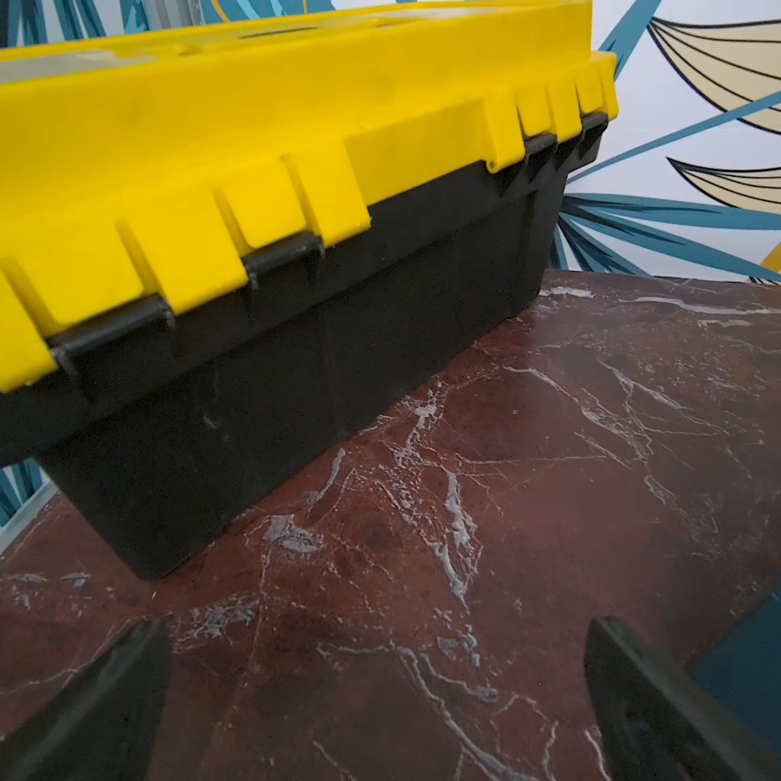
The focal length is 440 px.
How much lateral travel brings the tool tip in line with the yellow-and-black toolbox seen at column 157, row 204? Report lengths in cm. Format: JSON Count right as positive.
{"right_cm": -5.9}

Advance the TCP 5 centimeters along its approach direction: would it remain short of the yellow-and-black toolbox seen at column 157, row 204? Format: JSON
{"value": true}

